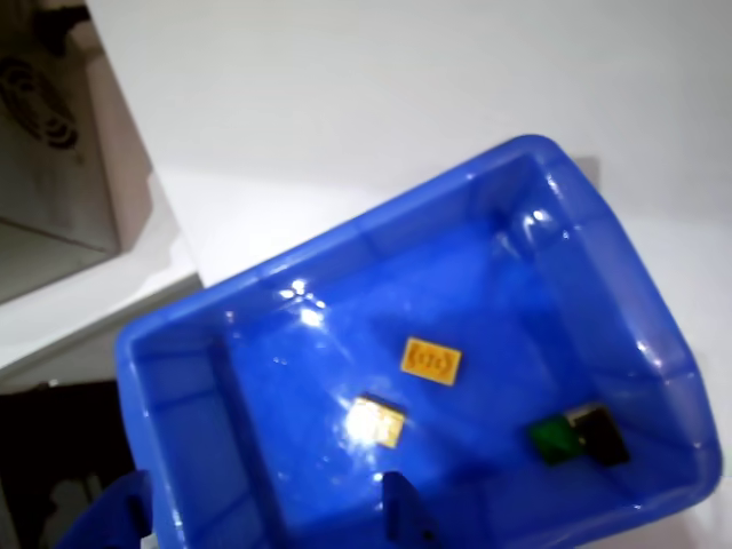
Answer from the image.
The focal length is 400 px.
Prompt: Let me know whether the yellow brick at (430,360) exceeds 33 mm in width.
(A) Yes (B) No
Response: (B)

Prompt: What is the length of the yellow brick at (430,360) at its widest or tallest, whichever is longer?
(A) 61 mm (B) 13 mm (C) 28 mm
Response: (C)

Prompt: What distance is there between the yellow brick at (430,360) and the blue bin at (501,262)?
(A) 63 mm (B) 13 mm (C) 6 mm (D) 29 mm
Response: (A)

